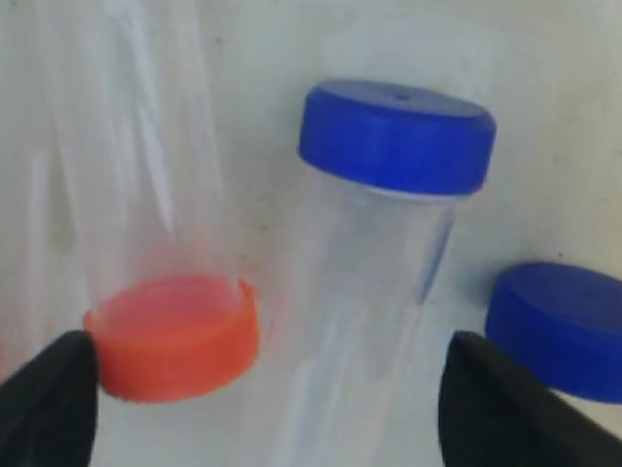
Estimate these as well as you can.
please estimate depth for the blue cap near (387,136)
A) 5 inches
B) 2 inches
A) 5 inches

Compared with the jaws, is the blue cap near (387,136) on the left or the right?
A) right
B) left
A) right

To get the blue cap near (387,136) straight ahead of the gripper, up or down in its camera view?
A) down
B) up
B) up

